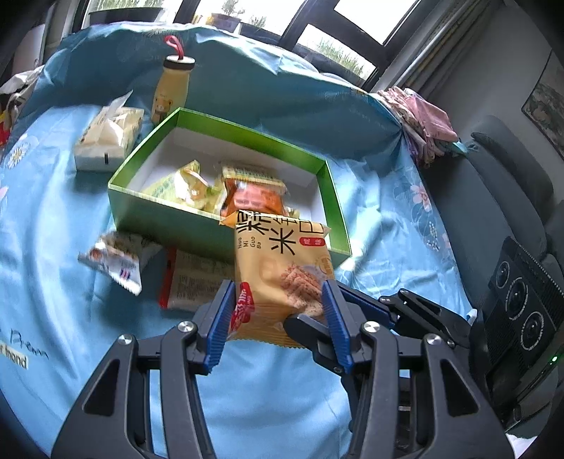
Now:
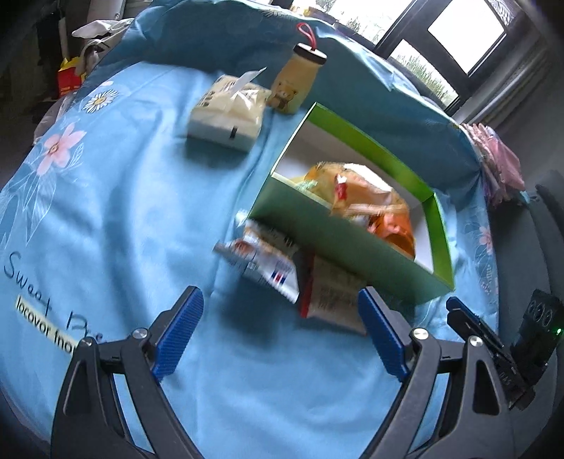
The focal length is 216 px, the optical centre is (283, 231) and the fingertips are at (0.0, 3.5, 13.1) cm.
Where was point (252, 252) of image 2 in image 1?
[102, 256]
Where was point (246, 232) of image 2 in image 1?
[99, 240]
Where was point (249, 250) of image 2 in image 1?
[99, 255]
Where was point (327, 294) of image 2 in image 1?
[187, 284]
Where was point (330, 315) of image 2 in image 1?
[191, 303]
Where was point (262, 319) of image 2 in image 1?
[132, 314]
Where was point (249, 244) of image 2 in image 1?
[99, 250]
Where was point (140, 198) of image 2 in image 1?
[41, 231]
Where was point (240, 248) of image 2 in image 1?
[93, 255]
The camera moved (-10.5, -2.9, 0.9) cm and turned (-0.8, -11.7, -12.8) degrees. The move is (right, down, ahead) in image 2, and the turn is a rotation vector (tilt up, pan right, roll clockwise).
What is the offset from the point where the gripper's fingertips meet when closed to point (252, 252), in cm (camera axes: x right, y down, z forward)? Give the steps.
In image 1: (102, 256)
Lens distortion: too large to triangulate
Depth by eye ≈ 15.9 cm
Right of the camera = (x - centre x) × depth / focal length = (252 - 283) × 15.9 / 216 = -2.3 cm
Down from the camera = (y - centre y) × depth / focal length = (252 - 231) × 15.9 / 216 = 1.5 cm
Offset = (right, down, depth) - fingertips = (-2.3, 1.5, 15.9) - (0.0, 3.5, 13.1) = (-2.3, -2.0, 2.8) cm
Between the fingers? no
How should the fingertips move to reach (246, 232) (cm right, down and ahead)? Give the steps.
In image 1: (99, 240)
Lens distortion: too large to triangulate
Depth by eye ≈ 16.9 cm
Right of the camera = (x - centre x) × depth / focal length = (246 - 283) × 16.9 / 216 = -2.9 cm
Down from the camera = (y - centre y) × depth / focal length = (232 - 231) × 16.9 / 216 = 0.1 cm
Offset = (right, down, depth) - fingertips = (-2.9, 0.1, 16.9) - (0.0, 3.5, 13.1) = (-2.9, -3.4, 3.8) cm
Between the fingers? no
